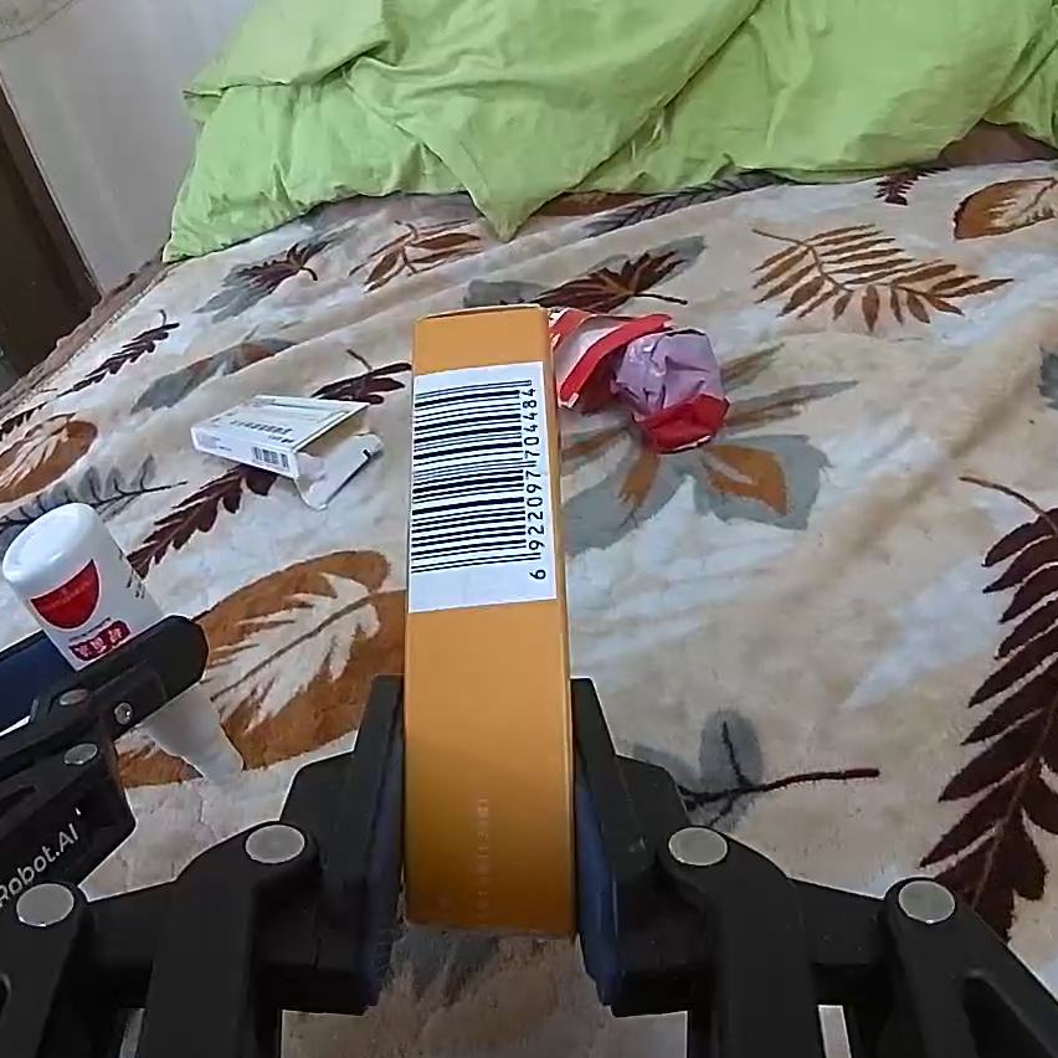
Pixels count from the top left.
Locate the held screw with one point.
I can't answer that: there isn't a held screw in the photo.
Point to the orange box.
(488,610)
